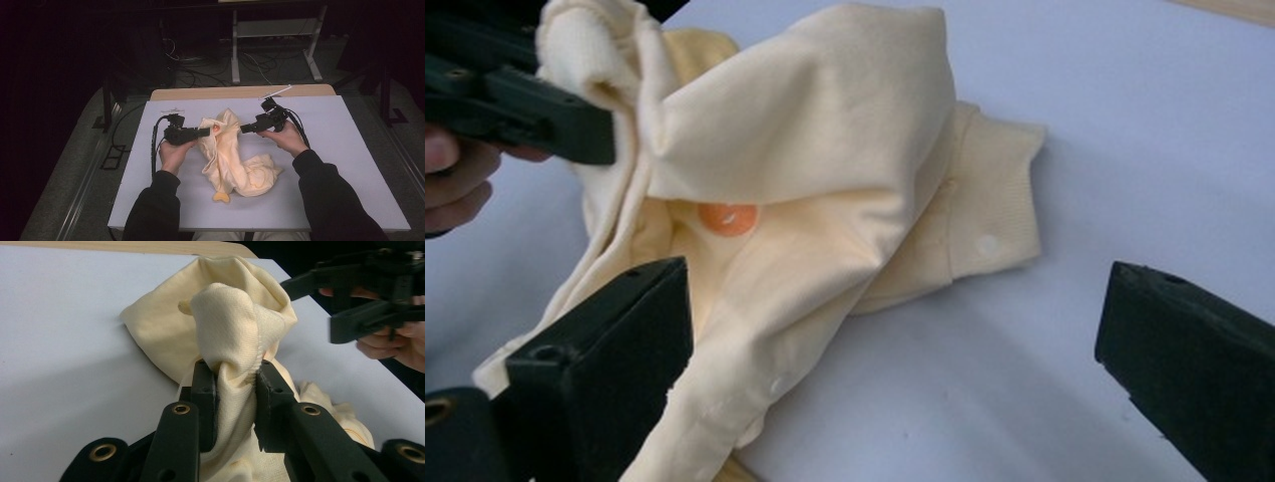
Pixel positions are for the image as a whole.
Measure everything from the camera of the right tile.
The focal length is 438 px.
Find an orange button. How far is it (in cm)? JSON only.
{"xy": [726, 217], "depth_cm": 17.4}
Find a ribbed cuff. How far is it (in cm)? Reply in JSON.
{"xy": [997, 216], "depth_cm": 18.8}
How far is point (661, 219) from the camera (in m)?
0.173
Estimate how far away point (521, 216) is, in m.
0.335
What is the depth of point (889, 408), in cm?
17.8
